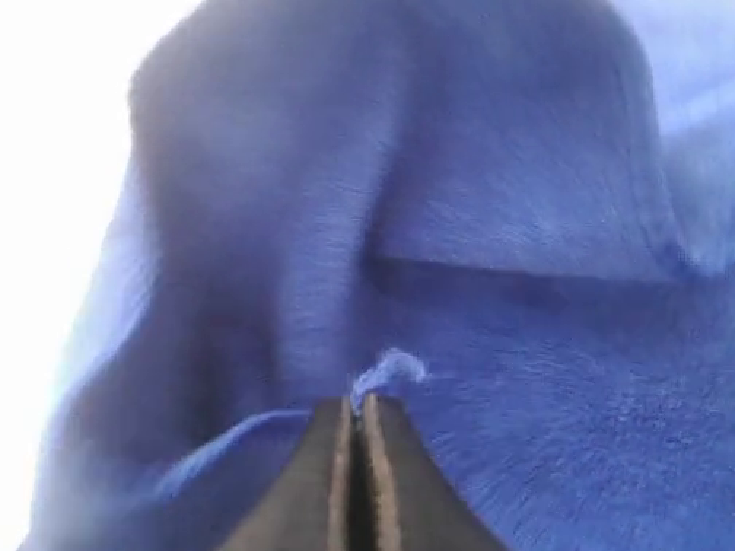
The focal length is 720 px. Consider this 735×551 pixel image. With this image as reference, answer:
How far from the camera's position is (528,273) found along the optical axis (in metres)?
0.17

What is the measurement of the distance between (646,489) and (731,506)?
0.01m

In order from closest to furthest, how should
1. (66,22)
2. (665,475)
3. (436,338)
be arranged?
(665,475) < (436,338) < (66,22)

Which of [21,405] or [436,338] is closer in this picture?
[436,338]

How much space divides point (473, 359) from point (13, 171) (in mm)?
209

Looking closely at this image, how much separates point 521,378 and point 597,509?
3.1cm

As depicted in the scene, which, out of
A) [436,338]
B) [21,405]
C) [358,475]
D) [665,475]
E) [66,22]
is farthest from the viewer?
[66,22]

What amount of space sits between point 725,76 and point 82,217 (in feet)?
0.67

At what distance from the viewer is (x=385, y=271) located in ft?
0.61

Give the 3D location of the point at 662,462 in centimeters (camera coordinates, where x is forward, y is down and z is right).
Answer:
(14.6, 3.7, 5.8)

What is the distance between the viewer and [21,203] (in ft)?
0.90

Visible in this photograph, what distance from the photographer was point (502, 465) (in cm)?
15.8

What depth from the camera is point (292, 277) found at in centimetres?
18.8

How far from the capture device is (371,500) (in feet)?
0.30

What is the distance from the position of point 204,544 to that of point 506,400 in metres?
0.08

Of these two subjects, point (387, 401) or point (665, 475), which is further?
point (665, 475)

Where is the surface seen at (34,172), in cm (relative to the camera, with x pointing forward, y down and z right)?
(27.7, -4.0, -13.0)

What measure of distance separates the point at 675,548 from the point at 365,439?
76 mm

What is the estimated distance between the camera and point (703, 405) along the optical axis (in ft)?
0.48

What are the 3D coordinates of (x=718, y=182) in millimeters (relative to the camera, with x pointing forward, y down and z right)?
(158, -20, 76)

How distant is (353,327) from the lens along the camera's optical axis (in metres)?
0.18

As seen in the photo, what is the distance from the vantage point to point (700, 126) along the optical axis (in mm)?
164
